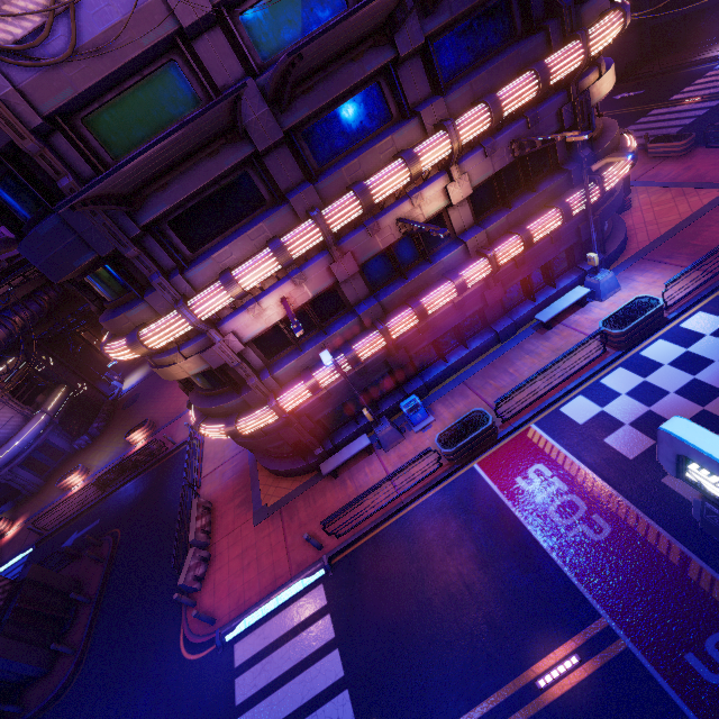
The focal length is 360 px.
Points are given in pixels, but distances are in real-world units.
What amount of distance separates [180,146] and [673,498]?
15.6m

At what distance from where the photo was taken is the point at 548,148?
14109 millimetres

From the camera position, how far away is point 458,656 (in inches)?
376

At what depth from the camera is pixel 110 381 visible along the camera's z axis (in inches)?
1628

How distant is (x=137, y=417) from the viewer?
32.2 m

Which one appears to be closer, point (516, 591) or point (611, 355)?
point (516, 591)

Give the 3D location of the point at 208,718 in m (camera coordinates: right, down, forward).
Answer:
(-4.81, 11.42, 11.44)

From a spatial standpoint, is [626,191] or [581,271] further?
[626,191]

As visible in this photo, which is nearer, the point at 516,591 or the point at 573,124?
the point at 516,591

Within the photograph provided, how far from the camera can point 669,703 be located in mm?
7383

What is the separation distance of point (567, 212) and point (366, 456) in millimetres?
12730

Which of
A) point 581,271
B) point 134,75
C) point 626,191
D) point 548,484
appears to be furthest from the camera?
point 626,191

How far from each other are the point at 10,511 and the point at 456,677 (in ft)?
128

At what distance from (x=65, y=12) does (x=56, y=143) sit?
2832 millimetres

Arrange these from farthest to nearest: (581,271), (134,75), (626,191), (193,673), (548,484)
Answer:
(626,191) → (581,271) → (193,673) → (548,484) → (134,75)

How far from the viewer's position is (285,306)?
11867 millimetres

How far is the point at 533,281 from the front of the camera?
16875mm

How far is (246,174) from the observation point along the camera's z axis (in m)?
11.3

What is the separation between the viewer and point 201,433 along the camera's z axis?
1527 centimetres

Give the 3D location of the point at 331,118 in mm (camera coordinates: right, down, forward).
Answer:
(-874, -7651, 11414)

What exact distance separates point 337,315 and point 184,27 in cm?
909

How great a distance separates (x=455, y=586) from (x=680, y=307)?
1317 cm

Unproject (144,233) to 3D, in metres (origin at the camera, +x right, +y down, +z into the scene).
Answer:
(-6.42, -3.77, 10.73)
